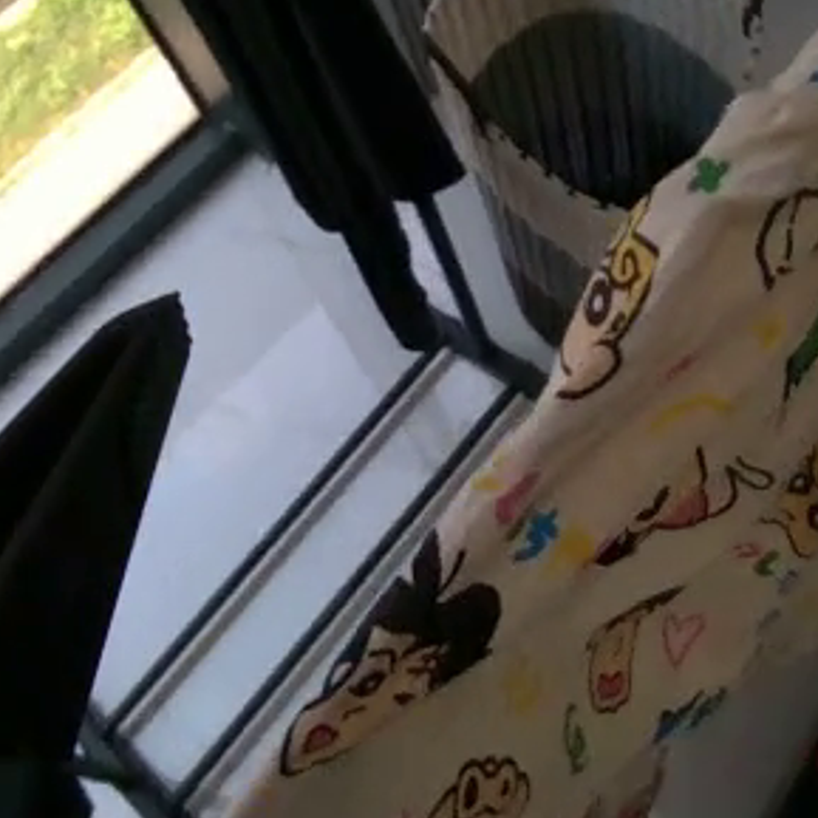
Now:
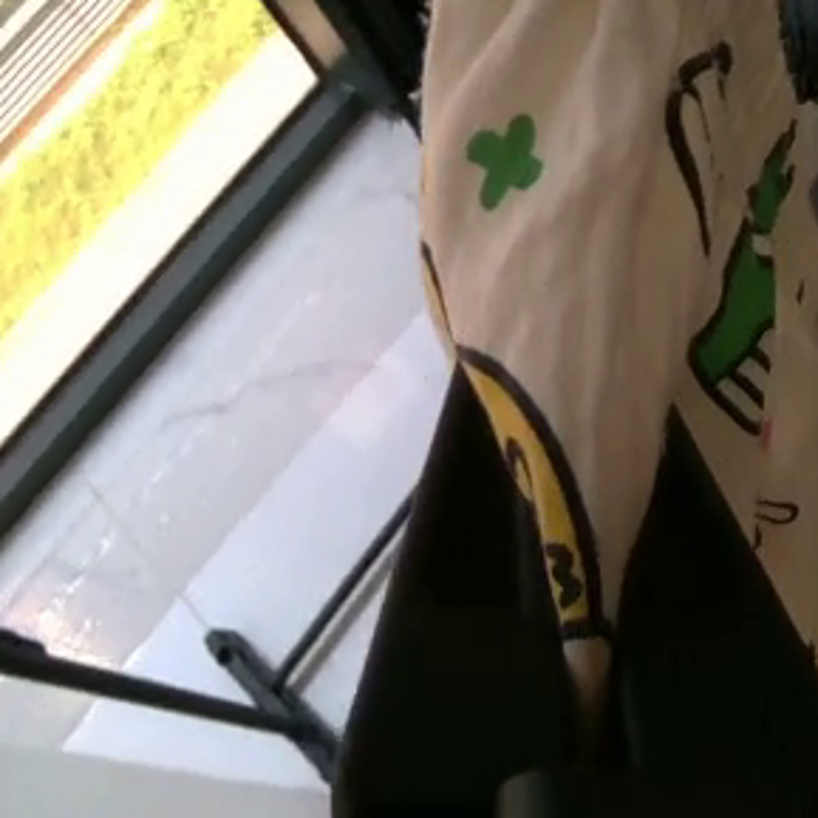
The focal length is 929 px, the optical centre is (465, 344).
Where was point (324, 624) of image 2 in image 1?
[162, 668]
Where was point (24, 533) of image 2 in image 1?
out of view
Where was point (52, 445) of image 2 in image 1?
out of view
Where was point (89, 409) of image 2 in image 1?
out of view
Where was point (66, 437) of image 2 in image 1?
out of view
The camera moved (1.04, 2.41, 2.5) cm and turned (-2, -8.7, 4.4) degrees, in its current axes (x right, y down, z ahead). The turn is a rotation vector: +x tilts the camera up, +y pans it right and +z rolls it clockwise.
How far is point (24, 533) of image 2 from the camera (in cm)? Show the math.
Same point in image 1: out of view, so can't triangulate
Depth ≈ 117.2 cm
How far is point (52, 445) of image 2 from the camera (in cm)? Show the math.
Same point in image 1: out of view, so can't triangulate
Depth ≈ 117.4 cm
